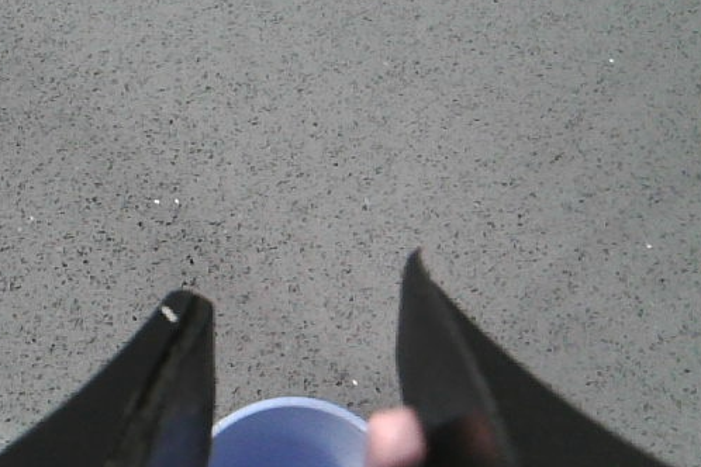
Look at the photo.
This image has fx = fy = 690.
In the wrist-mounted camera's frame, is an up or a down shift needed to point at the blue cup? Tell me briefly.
Move the hand down.
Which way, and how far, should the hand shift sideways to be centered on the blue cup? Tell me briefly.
Approximately 0.6 centimetres to the left.
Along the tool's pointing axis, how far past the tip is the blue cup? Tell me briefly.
Approximately 9.0 centimetres.
